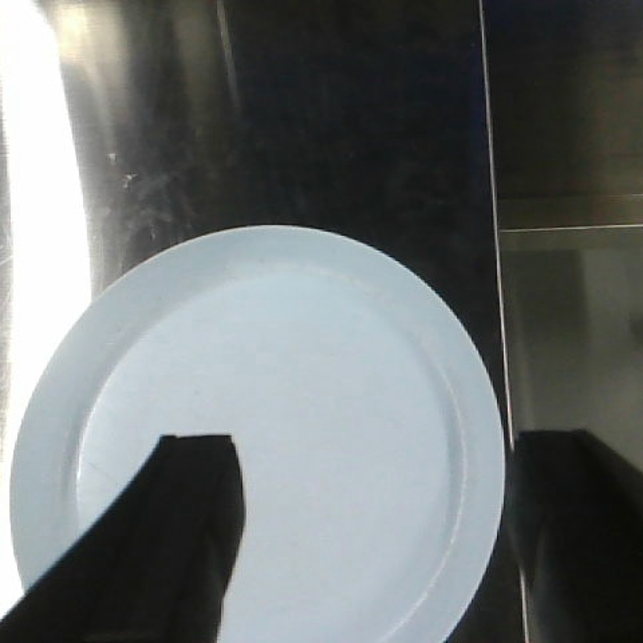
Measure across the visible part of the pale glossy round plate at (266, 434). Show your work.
Actual span ≈ 18.5 cm
Edges: (20, 434), (501, 434)
Apparent span = 501 − 20 = 481 px
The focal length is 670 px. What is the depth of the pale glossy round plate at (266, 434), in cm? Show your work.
Depth = focal length × actual span ÷ apparent span = 670 × 18.5 ÷ 481 = 25.8 cm
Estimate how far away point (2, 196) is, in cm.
32.3
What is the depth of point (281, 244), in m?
0.28
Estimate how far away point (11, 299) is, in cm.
30.1
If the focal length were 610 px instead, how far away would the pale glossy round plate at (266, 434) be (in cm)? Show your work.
Depth = focal length × actual span ÷ apparent span = 610 × 18.5 ÷ 481 = 23.5 cm
